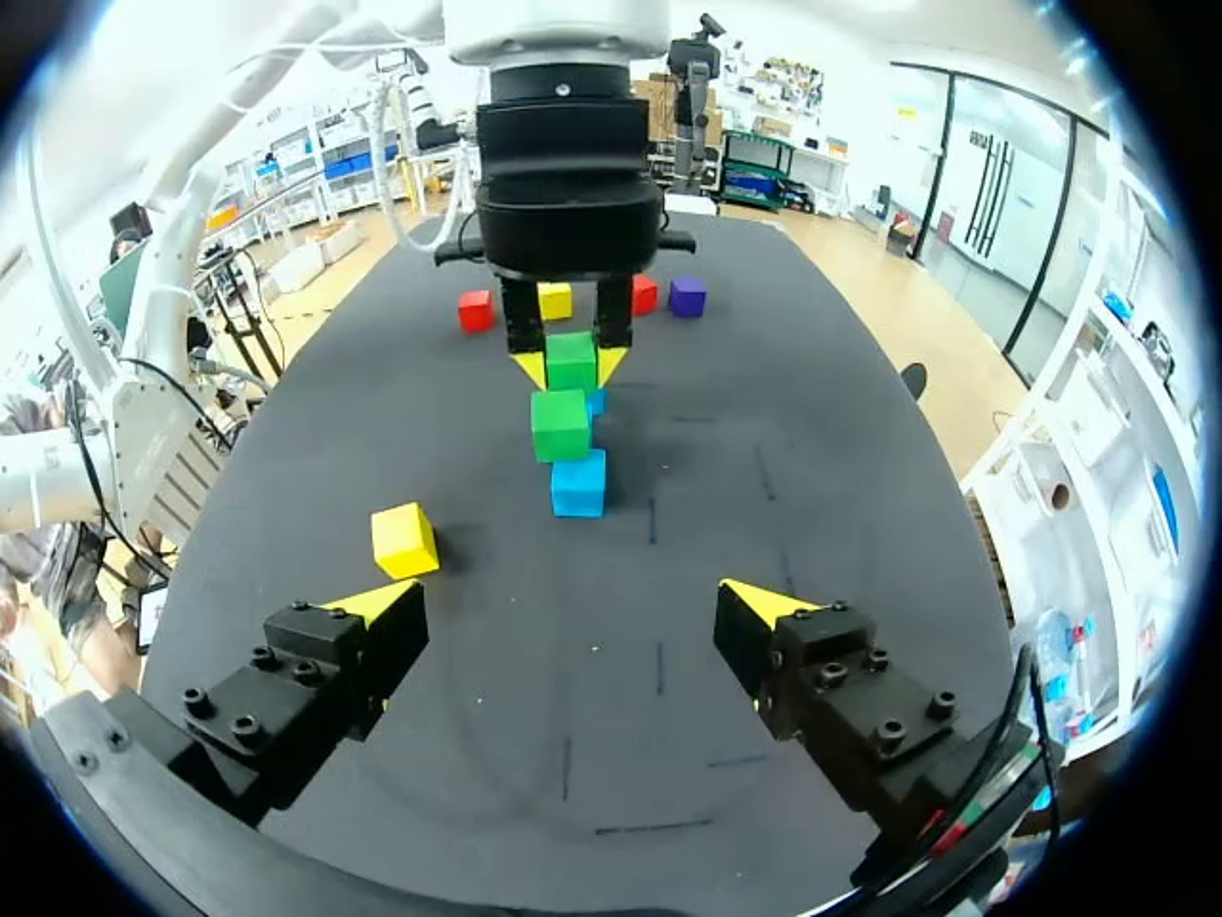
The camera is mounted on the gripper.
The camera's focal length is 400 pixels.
[request] Pulled directly away from the camera, would the purple cube at (690,295) lead the way ahead of the green cube at (558,411)?
[reply] yes
[request] With one ping from a sonar on the camera, would it pick up the echo off the red cube at (478,316) before the one off the yellow cube at (405,545)?
[reply] no
[request] Sweeping your gaze down the frame from its upper edge, which would you notice first, the yellow cube at (405,545) or the red cube at (478,316)?
[reply] the red cube
[request] In a pixel editor, which arrow, left or right, would you hold to drag a marker placed on the purple cube at (690,295) over to the red cube at (478,316)?
[reply] left
[request] If this photo were flipped left-to-right, on which side would the yellow cube at (405,545) appear, right or left?
[reply] right
